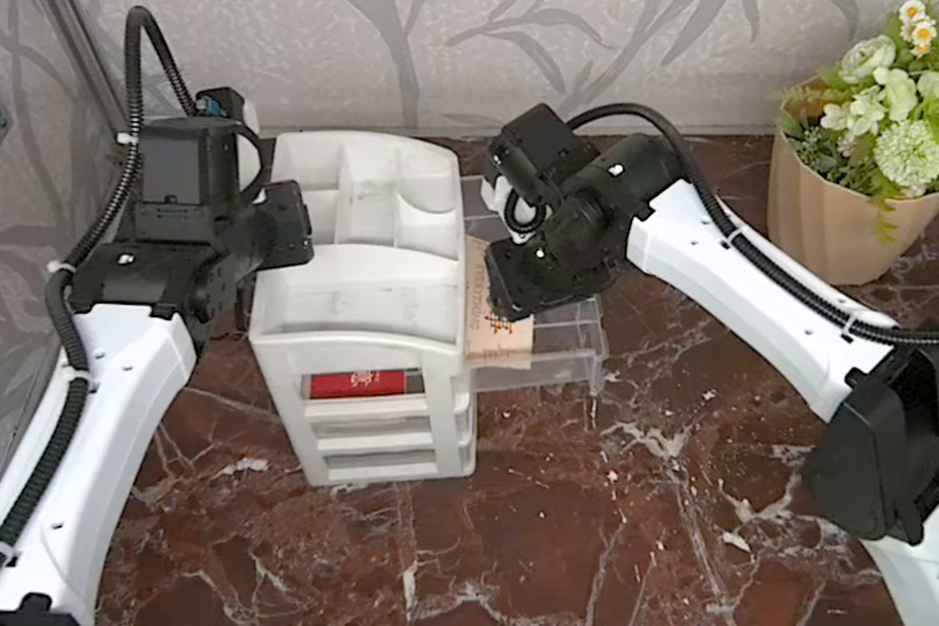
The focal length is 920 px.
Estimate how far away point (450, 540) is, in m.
0.888
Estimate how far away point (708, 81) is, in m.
1.216
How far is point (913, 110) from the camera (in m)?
0.847
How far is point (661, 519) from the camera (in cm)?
90.3
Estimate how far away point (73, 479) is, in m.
0.459
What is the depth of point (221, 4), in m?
1.116
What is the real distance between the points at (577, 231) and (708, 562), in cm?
40.9
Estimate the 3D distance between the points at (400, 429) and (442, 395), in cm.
9.7
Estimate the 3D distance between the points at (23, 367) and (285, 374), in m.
0.456
